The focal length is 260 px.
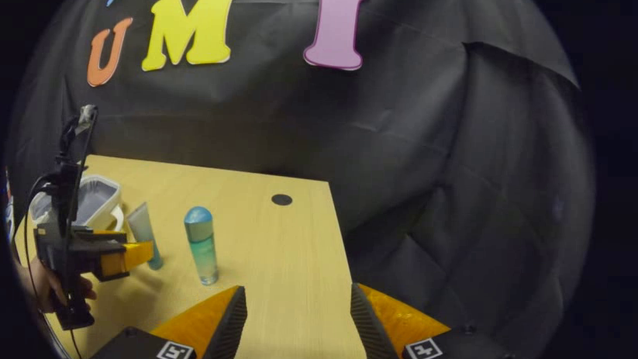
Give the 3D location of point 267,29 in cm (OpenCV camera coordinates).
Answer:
(-12.8, -48.7, 59.9)

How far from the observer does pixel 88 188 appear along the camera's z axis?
48.1 cm

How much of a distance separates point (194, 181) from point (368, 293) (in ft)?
2.249

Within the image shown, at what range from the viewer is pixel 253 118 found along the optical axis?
714 millimetres

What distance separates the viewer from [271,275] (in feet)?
1.385

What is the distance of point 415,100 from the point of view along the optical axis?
0.726 metres

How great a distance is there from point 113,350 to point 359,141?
2.552ft

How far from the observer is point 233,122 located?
2.346ft

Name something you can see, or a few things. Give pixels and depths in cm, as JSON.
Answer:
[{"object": "suitcase", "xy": [90, 201], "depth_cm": 45.9}]

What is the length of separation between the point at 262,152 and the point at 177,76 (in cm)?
38.9

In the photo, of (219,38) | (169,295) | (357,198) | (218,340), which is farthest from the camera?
(357,198)

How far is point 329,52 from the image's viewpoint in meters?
0.639

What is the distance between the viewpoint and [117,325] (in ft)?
0.746

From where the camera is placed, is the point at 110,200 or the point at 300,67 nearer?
the point at 110,200

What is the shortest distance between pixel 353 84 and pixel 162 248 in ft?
2.206

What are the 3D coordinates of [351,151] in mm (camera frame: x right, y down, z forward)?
(102, -100, 786)

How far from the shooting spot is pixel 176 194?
60.5cm

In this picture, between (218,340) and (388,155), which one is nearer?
(218,340)
